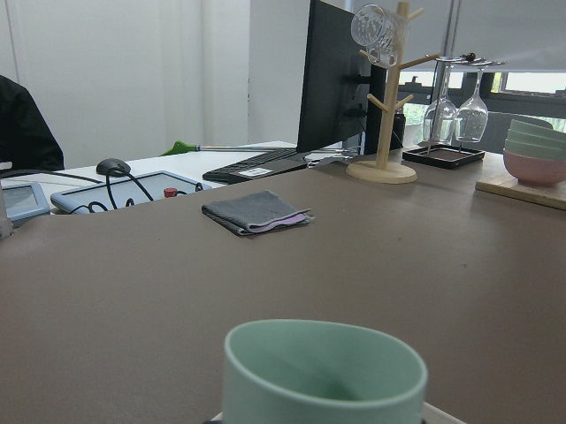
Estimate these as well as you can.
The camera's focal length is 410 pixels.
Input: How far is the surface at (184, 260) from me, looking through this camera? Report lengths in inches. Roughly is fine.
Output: 18 inches.
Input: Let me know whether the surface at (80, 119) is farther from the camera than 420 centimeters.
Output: No.
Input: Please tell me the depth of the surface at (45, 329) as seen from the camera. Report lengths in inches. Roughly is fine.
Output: 13 inches.
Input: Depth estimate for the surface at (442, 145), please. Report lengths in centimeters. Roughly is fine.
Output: 108 centimeters.
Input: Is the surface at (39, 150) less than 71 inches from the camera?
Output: Yes.
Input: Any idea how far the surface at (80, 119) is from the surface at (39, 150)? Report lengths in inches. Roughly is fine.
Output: 39 inches.
